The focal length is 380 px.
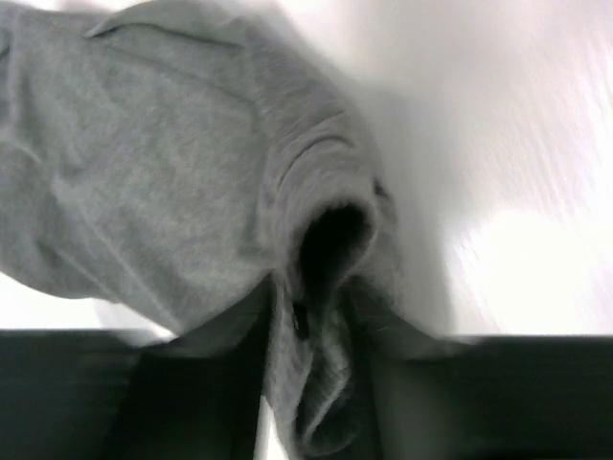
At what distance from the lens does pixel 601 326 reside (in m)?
0.172

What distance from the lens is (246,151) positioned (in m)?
0.220

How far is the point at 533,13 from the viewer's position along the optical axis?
0.462 ft

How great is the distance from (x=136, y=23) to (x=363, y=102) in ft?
0.563

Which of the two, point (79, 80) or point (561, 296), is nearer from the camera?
point (561, 296)

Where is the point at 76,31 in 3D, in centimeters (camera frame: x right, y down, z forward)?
(-18.1, -15.9, 27.4)

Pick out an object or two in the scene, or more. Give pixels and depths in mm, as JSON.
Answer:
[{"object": "grey shorts", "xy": [144, 172], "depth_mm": 267}]

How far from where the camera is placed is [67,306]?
425mm

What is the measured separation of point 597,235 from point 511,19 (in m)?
0.100

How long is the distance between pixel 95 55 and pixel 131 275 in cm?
17.7

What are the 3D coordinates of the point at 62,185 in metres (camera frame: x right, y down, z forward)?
(-0.226, -0.047, 0.327)

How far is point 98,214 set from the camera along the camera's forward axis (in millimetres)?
307

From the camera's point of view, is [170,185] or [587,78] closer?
[587,78]

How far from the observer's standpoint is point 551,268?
0.173 meters

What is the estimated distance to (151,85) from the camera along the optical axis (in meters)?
0.246

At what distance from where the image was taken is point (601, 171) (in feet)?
0.490

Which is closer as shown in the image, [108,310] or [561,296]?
[561,296]

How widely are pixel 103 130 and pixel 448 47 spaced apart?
251 mm
